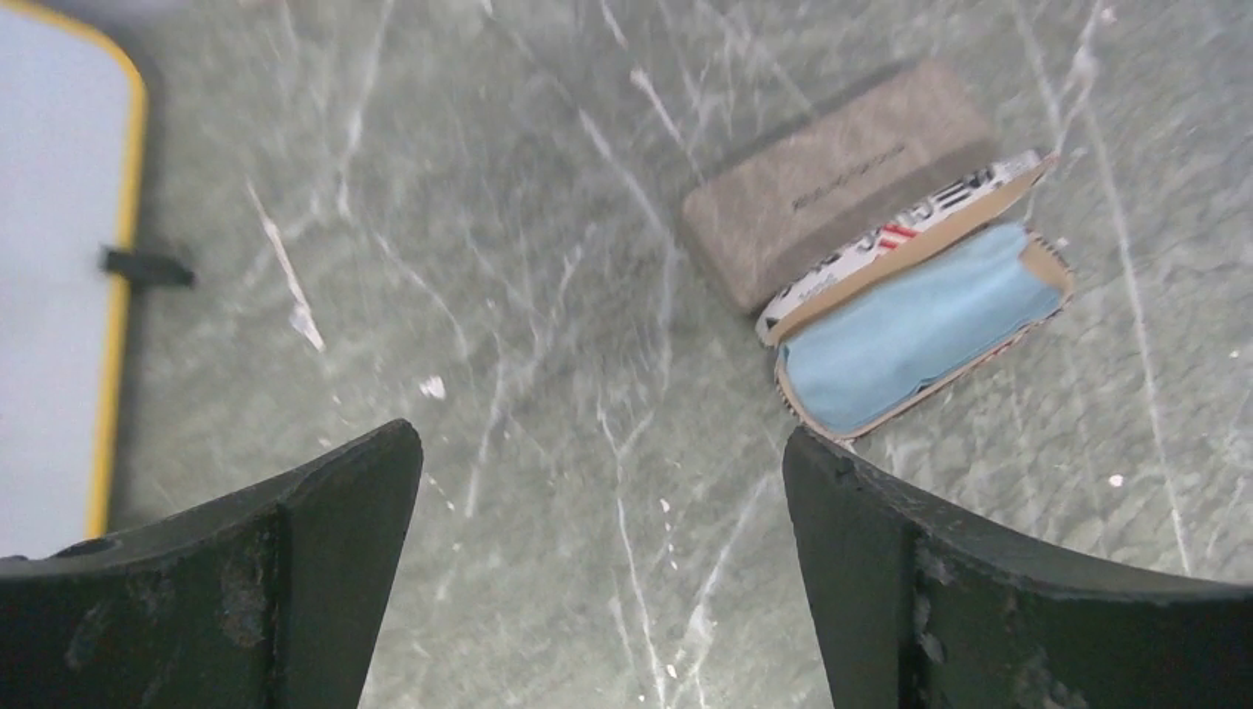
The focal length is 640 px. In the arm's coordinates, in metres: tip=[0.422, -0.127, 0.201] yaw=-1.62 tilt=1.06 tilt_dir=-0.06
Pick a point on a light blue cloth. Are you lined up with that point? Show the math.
Light blue cloth: at (946, 310)
Where the gripper would land, going straight down: (603, 454)
Gap right in the image ≈ 0.176 m
Gap up in the image ≈ 0.074 m
Image right, in the arm's axes = (cos(yaw), sin(yaw)) = (cos(-1.62), sin(-1.62)) = (-0.049, -0.999)
Image up, in the arm's axes = (-sin(yaw), cos(yaw)) = (0.999, -0.049)
Move = gap right · image right + gap up · image up = 0.176 · (-0.049, -0.999) + 0.074 · (0.999, -0.049) = (0.065, -0.179) m
New position = tip + move = (0.422, -0.127) + (0.065, -0.179) = (0.487, -0.306) m
Distance to move = √(0.065² + (-0.179)²) = 0.190 m
Lined up (within 0.02 m)? 0.190 ≥ 0.02, so no
